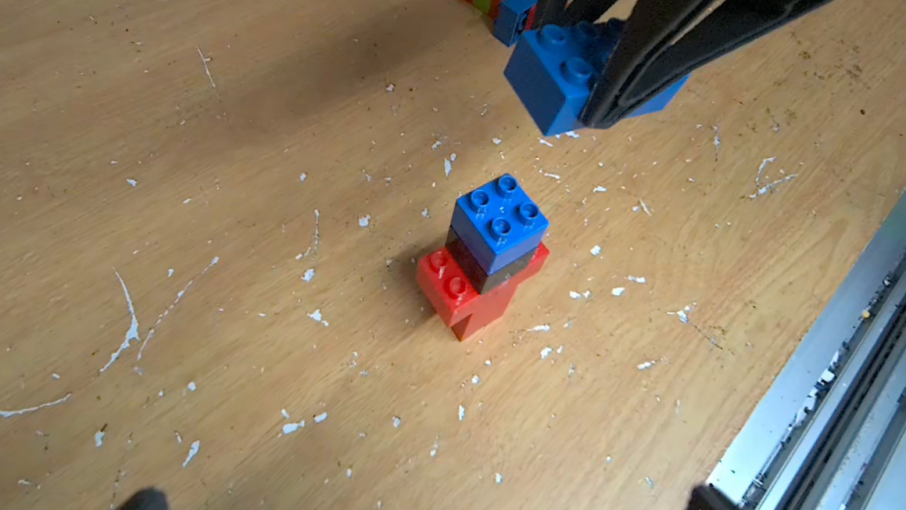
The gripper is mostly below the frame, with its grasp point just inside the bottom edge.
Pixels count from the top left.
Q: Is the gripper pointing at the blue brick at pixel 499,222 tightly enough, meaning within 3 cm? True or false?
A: false
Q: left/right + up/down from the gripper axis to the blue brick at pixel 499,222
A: 3.9 cm to the right and 2.1 cm down
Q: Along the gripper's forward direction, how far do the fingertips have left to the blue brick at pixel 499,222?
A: 14.4 cm
